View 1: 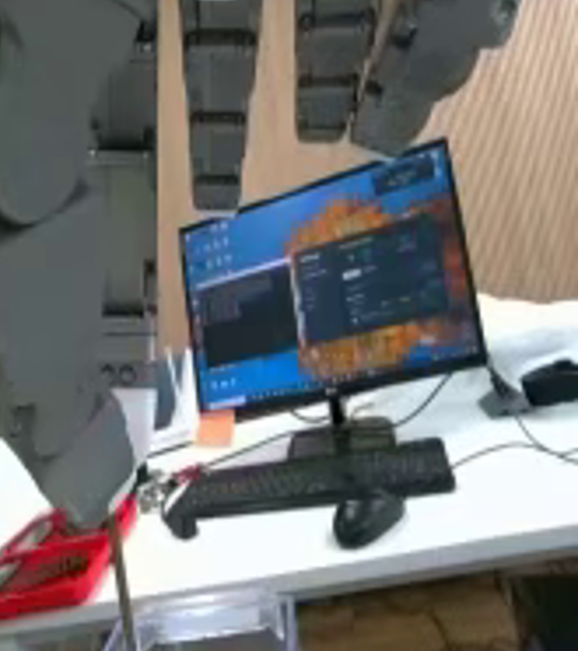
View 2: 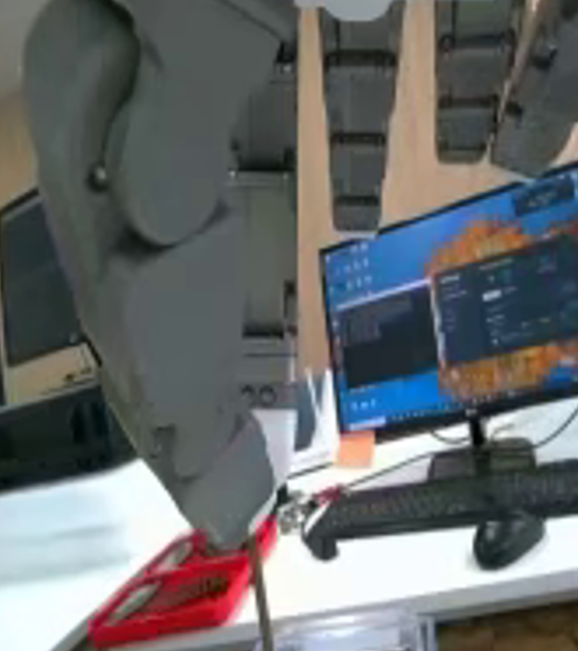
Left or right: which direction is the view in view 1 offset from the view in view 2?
Right

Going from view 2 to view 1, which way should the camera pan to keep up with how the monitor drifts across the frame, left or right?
Left

